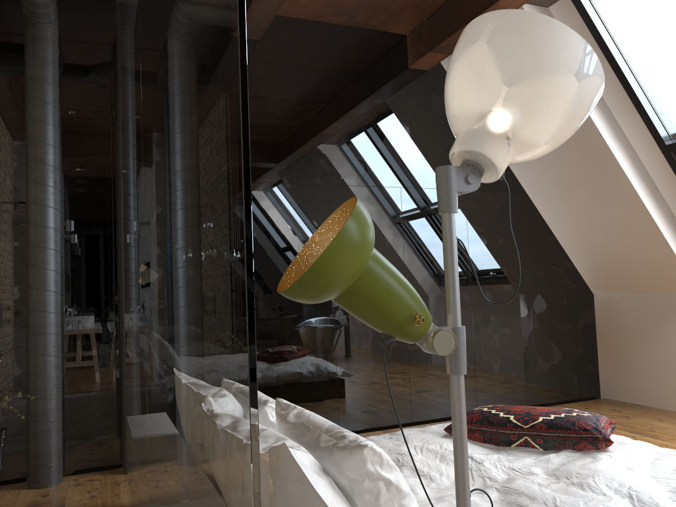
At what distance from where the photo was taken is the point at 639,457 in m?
2.42

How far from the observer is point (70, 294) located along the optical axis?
156 inches

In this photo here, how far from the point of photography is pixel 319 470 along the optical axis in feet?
4.63

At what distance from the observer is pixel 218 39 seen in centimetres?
79

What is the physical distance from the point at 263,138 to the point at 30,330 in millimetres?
2132

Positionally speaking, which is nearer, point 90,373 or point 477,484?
point 477,484

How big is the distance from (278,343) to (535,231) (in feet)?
8.87

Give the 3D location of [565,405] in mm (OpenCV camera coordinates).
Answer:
(2092, 1400, 5386)

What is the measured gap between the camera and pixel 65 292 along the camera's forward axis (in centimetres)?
396

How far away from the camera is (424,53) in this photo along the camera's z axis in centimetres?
489

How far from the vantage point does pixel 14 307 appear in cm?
384

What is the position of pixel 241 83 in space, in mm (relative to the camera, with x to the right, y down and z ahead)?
(-112, -198, 683)

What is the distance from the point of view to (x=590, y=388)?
5667 mm

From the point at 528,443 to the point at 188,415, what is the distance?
6.69 feet

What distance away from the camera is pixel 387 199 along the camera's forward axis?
496cm

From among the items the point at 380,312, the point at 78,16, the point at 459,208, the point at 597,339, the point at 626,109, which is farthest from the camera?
the point at 597,339

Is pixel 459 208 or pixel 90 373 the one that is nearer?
pixel 90 373

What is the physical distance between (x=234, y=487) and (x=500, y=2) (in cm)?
405

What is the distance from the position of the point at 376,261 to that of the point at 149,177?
3.72 feet

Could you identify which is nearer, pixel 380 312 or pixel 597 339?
pixel 380 312

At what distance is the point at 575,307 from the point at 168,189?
5.14 meters

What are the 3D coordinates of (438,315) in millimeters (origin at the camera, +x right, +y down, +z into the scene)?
(872, 540, 5069)

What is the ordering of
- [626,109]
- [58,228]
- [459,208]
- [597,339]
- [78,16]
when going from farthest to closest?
1. [597,339]
2. [459,208]
3. [626,109]
4. [78,16]
5. [58,228]
